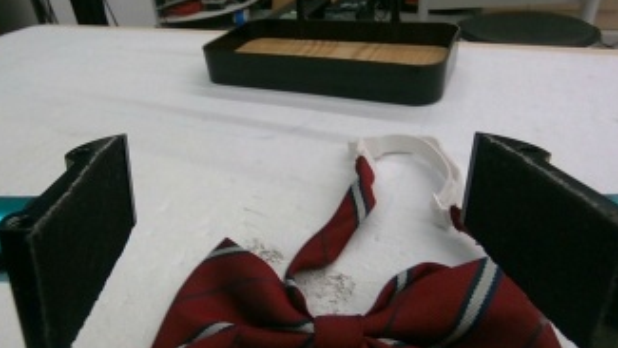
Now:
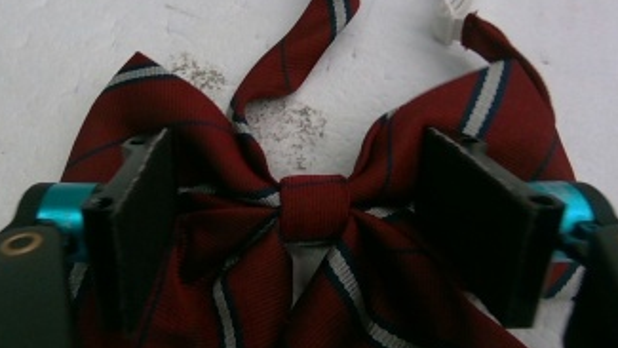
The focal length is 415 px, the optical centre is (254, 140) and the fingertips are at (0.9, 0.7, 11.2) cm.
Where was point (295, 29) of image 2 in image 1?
[331, 221]
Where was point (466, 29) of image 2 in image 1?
[453, 216]
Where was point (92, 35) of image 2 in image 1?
[195, 228]
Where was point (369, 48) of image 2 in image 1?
[388, 234]
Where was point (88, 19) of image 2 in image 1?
[193, 218]
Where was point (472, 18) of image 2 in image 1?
[454, 208]
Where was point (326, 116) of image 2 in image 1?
[355, 281]
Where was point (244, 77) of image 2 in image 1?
[296, 254]
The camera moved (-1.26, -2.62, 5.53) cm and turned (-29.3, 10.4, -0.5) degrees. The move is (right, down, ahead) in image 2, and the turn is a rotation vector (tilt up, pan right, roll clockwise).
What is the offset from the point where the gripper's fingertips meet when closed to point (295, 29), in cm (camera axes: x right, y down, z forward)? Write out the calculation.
In image 1: (331, 221)
Lens distortion: small
With the camera's turn undone = (331, 221) rotated by (29.3, -10.4, 0.5) degrees = (255, 3)
Parallax in x = 255 - 295 = -40 px
Pixels from centre = 255 - 254 = 1 px
Depth = (focal length * move right - pixels from centre * move ahead) / parallax = (415 * (-1.26) - 1 * 5.53) / (-40) = (-522.9 - 5.53) / (-40) = -528.43 / (-40) = 13.2 cm
Right of the camera = (x - centre x) * depth / focal length = (295 - 254) * 13.2 / 415 = 1.3 cm
Down from the camera = (y - centre y) * depth / focal length = (29 - 140) * 13.2 / 415 = -3.5 cm
From the fingertips = (right, down, depth) - fingertips = (1.3, -3.5, 13.2) - (0.9, 0.7, 11.2) = (0.4, -4.2, 2.0) cm
Between the fingers? no
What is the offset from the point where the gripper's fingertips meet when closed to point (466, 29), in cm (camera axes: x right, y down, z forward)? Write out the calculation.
In image 1: (453, 216)
Lens distortion: small
With the camera's turn undone = (453, 216) rotated by (29.3, -10.4, 0.5) degrees = (372, 1)
Parallax in x = 372 - 466 = -94 px
Pixels from centre = 372 - 254 = 118 px
Depth = (focal length * move right - pixels from centre * move ahead) / parallax = (415 * (-1.26) - 118 * 5.53) / (-94) = (-522.9 - 652.54) / (-94) = -1175.44 / (-94) = 12.5 cm
Right of the camera = (x - centre x) * depth / focal length = (466 - 254) * 12.5 / 415 = 6.4 cm
Down from the camera = (y - centre y) * depth / focal length = (29 - 140) * 12.5 / 415 = -3.3 cm
From the fingertips = (right, down, depth) - fingertips = (6.4, -3.3, 12.5) - (0.9, 0.7, 11.2) = (5.5, -4.0, 1.3) cm
Between the fingers? no
